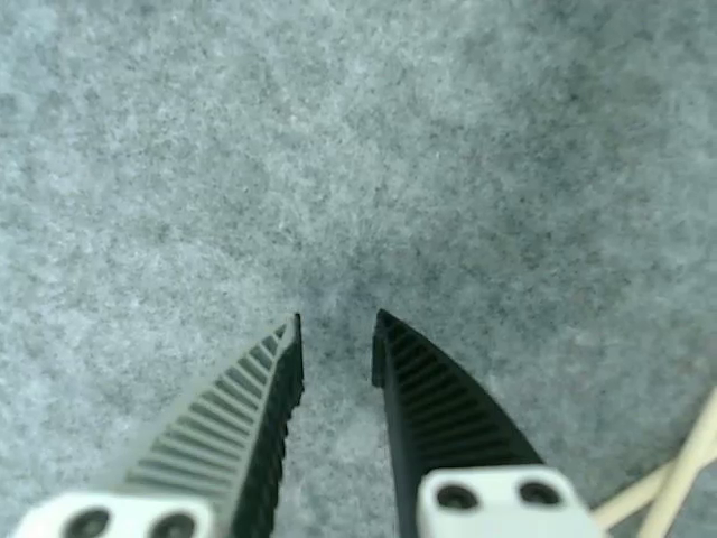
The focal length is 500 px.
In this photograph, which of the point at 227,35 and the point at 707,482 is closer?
the point at 227,35

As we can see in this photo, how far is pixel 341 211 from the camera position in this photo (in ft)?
0.414

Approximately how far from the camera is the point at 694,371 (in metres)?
0.142

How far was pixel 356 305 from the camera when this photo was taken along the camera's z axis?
13.2 cm

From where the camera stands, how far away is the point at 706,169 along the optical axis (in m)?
0.130

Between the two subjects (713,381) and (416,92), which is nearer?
(416,92)

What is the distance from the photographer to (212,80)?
0.118 m

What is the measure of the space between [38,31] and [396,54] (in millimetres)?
81

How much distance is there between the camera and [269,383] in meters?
0.101

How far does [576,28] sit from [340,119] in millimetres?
60

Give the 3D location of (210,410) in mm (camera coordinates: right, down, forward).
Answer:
(-27, 26, 93)

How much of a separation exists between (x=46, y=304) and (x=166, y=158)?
48 millimetres

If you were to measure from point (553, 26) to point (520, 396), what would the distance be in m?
0.095

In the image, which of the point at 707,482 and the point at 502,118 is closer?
the point at 502,118

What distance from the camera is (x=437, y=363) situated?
108 mm

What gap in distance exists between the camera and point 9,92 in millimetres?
116

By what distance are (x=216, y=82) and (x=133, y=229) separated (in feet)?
0.134

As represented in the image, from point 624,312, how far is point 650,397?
0.028 metres

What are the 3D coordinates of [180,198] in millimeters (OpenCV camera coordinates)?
(-43, -18, 123)

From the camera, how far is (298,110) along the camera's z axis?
0.120 meters

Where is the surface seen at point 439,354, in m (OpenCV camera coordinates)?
(0.018, 0.018, 0.110)
